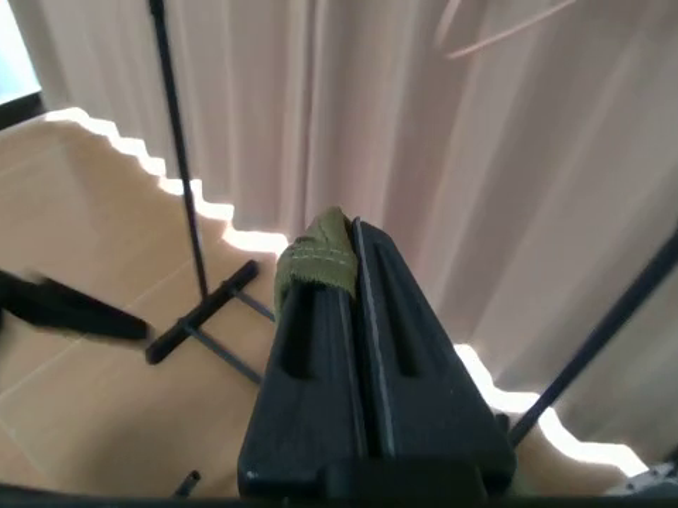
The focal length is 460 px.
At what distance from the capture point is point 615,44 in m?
0.59

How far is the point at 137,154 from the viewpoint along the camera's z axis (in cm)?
137.5

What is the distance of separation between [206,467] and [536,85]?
0.88 m

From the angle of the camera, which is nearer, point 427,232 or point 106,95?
point 427,232

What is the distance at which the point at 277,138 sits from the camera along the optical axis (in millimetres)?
1025

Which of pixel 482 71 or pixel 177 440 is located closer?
pixel 482 71

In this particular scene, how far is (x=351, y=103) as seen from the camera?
33.15 inches

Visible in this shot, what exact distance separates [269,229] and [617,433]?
891mm

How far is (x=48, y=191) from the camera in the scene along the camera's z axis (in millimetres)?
1370

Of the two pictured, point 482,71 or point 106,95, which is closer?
point 482,71

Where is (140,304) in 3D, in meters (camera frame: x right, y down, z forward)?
(-0.497, 0.126, 1.125)

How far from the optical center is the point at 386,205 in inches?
35.74

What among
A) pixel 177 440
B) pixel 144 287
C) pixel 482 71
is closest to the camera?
pixel 482 71

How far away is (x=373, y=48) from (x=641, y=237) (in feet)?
1.69

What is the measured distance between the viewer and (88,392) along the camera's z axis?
3.171 ft

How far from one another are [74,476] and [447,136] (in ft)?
3.10

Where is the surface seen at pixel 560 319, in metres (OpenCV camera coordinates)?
(0.418, 0.125, 0.896)

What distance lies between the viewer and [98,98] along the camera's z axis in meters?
1.28

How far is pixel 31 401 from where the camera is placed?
95.0 centimetres

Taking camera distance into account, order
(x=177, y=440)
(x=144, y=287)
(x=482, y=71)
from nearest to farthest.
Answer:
1. (x=482, y=71)
2. (x=177, y=440)
3. (x=144, y=287)

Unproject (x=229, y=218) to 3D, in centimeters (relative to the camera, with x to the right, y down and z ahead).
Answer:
(-31.4, -10.2, 130.4)

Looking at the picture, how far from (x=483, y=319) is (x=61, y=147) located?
1.45 m

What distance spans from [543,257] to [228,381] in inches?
27.00
